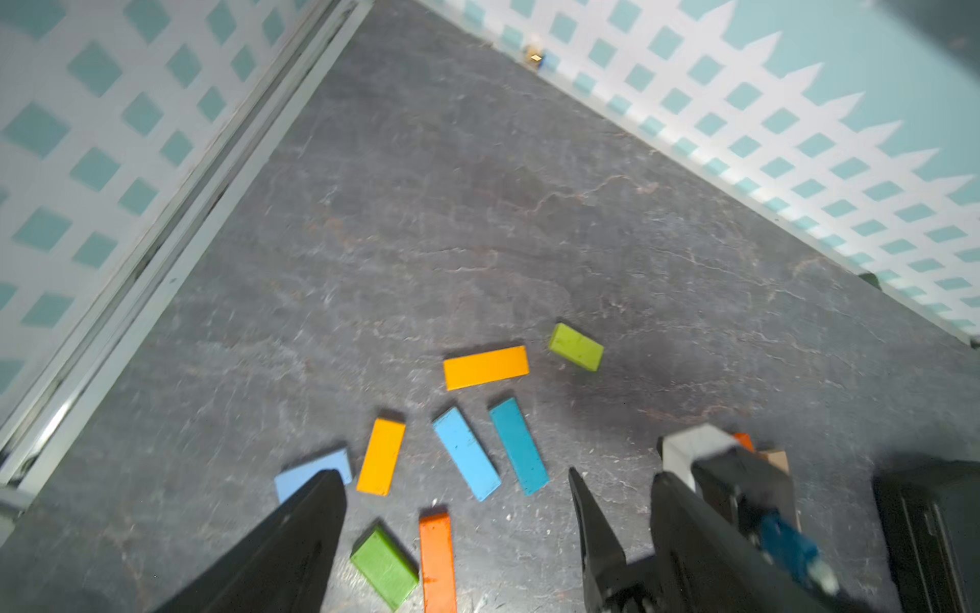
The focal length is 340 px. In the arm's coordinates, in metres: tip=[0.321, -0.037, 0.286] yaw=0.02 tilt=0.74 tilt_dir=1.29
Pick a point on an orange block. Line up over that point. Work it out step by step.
Orange block: pixel (434, 526)
Where the gripper would land: (426, 412)
Gap right in the picture ≈ 0.010 m
Gap up in the picture ≈ -0.097 m
Picture right, in the arm's axes = (cos(yaw), sin(yaw)) = (cos(0.02), sin(0.02)) = (1.000, 0.020)
Picture up, in the arm's axes = (-sin(yaw), cos(yaw)) = (-0.020, 1.000)
Move = gap right · picture right + gap up · picture up = 0.010 · (1.000, 0.020) + (-0.097) · (-0.020, 1.000) = (0.012, -0.097) m
Goal = tip + move = (0.321, -0.037) + (0.012, -0.097) = (0.333, -0.134) m
Length of the move = √(0.012² + (-0.097)²) = 0.098 m
Lined up before the move (within 0.02 m)? 0.098 ≥ 0.02, so no
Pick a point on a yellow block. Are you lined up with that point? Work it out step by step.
Yellow block: pixel (498, 364)
Where the gripper would land: (426, 412)
Gap right in the picture ≈ 0.073 m
Gap up in the picture ≈ 0.045 m
Picture right, in the arm's axes = (cos(yaw), sin(yaw)) = (cos(0.02), sin(0.02)) = (1.000, 0.020)
Picture up, in the arm's axes = (-sin(yaw), cos(yaw)) = (-0.020, 1.000)
Move = gap right · picture right + gap up · picture up = 0.073 · (1.000, 0.020) + 0.045 · (-0.020, 1.000) = (0.072, 0.046) m
Goal = tip + move = (0.321, -0.037) + (0.072, 0.046) = (0.393, 0.009) m
Length of the move = √(0.072² + 0.046²) = 0.085 m
Lined up (within 0.02 m)? 0.085 ≥ 0.02, so no
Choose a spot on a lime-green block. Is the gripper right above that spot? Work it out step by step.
Lime-green block: pixel (577, 348)
Where the gripper would land: (426, 412)
Gap right in the picture ≈ 0.166 m
Gap up in the picture ≈ 0.063 m
Picture right, in the arm's axes = (cos(yaw), sin(yaw)) = (cos(0.02), sin(0.02)) = (1.000, 0.020)
Picture up, in the arm's axes = (-sin(yaw), cos(yaw)) = (-0.020, 1.000)
Move = gap right · picture right + gap up · picture up = 0.166 · (1.000, 0.020) + 0.063 · (-0.020, 1.000) = (0.165, 0.066) m
Goal = tip + move = (0.321, -0.037) + (0.165, 0.066) = (0.486, 0.029) m
Length of the move = √(0.165² + 0.066²) = 0.178 m
Lined up (within 0.02 m)? 0.178 ≥ 0.02, so no
